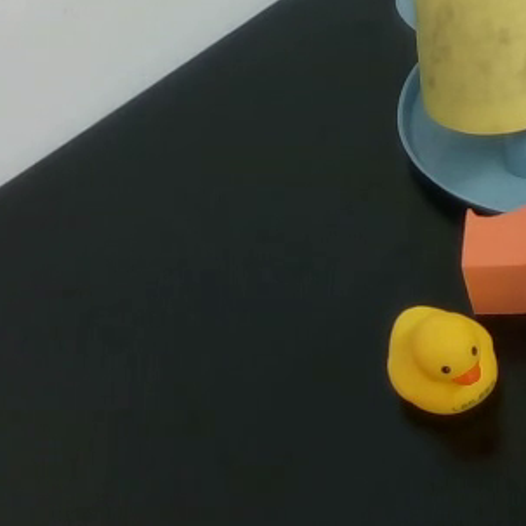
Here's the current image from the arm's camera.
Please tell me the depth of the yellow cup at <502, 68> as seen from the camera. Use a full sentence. Measured from the camera, the yellow cup at <502, 68> is 489 millimetres away.
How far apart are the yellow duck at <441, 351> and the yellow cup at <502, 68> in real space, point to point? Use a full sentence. The direct distance between the yellow duck at <441, 351> and the yellow cup at <502, 68> works out to 134 millimetres.
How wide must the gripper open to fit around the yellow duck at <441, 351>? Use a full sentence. Side to side, the width of the yellow duck at <441, 351> is about 48 millimetres.
